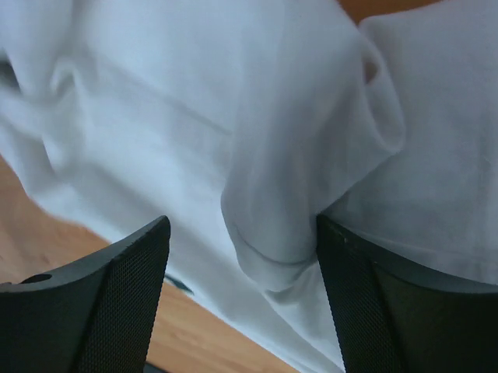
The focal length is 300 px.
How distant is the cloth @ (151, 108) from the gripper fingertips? 3.3 inches
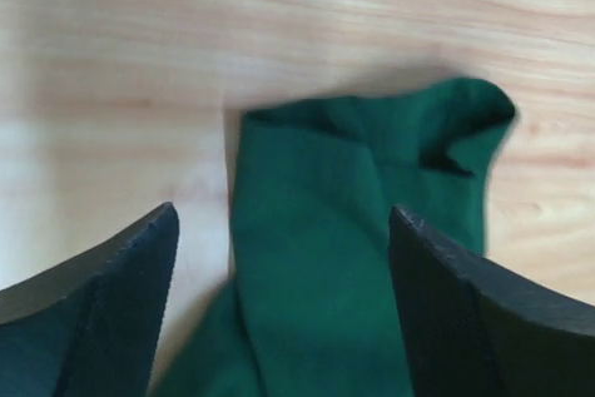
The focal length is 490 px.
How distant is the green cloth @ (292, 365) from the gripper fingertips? 4.4 inches
